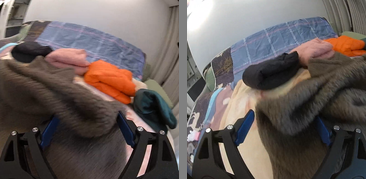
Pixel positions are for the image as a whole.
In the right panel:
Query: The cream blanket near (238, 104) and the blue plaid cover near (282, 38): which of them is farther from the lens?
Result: Probably the blue plaid cover.
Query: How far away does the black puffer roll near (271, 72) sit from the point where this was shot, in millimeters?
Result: Close to 317 mm.
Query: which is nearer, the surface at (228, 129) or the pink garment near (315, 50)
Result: The surface at (228, 129) is nearer the lens.
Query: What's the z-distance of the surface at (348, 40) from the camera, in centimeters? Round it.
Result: Close to 31 cm.
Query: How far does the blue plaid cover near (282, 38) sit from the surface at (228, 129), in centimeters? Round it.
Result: roughly 111 cm
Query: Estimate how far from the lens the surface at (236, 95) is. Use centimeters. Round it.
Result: It's 54 cm away.
